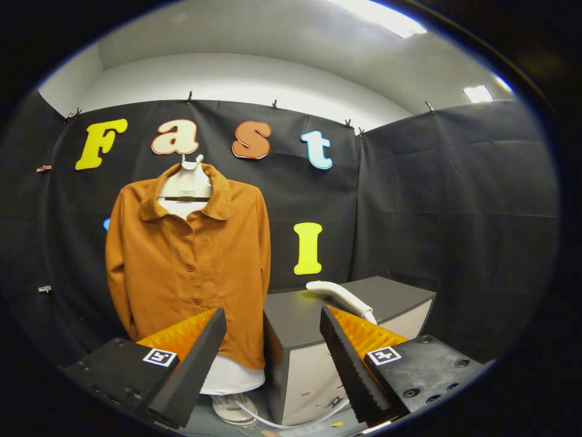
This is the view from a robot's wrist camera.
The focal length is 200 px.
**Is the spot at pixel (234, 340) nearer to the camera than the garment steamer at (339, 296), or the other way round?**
The spot at pixel (234, 340).

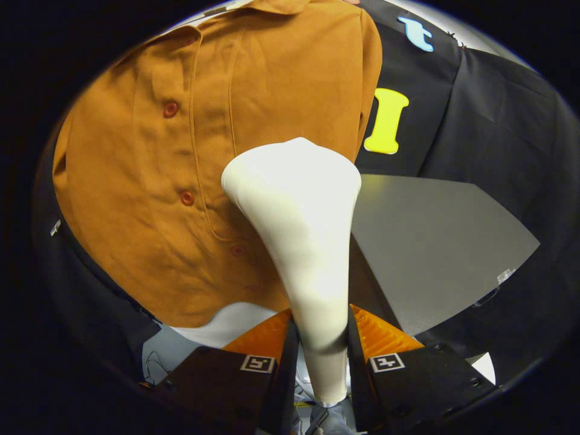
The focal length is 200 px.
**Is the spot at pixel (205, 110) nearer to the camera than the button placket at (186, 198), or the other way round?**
The spot at pixel (205, 110).

